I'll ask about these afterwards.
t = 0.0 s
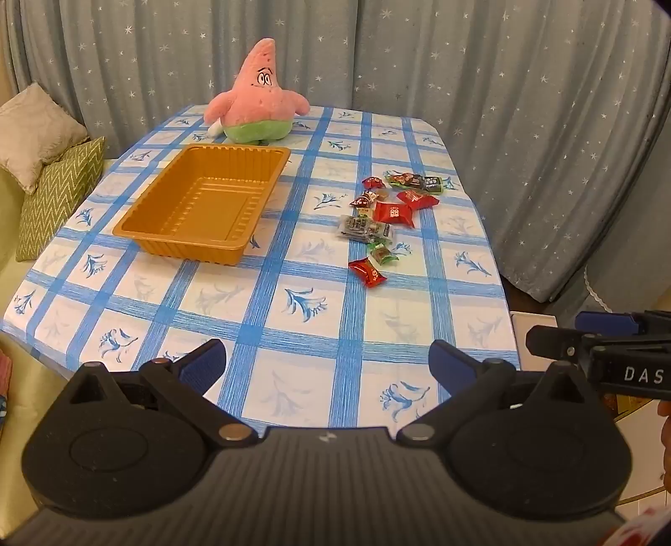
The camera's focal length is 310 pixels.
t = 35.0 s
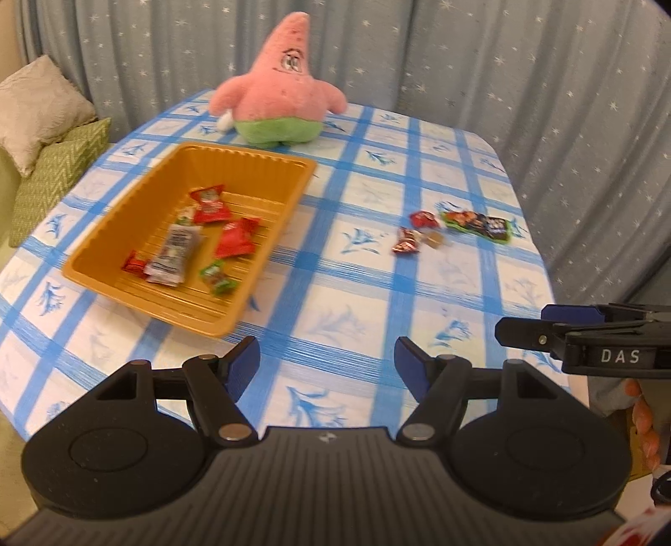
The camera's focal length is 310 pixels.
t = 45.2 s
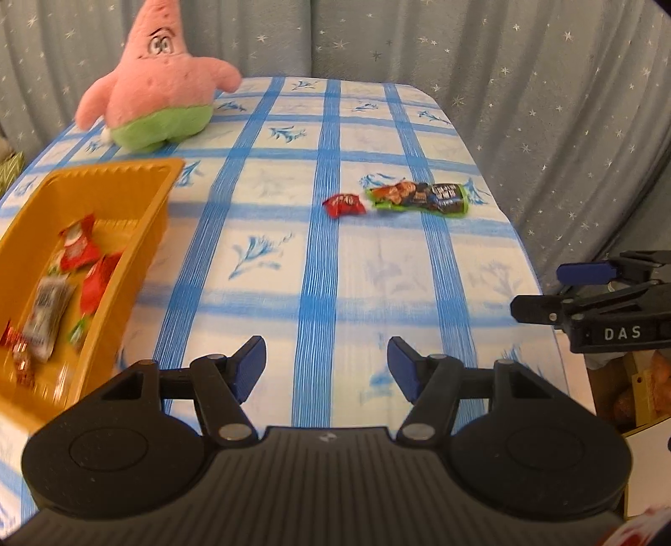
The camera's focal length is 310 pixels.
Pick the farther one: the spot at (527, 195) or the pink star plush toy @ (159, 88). spot at (527, 195)
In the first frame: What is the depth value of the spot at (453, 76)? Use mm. 755
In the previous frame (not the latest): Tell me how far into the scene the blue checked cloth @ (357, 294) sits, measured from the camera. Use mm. 333
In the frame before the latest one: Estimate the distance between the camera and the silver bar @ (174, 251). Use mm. 318
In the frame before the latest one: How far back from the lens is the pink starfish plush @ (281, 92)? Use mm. 428
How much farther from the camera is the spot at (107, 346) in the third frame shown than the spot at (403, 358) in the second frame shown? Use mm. 67
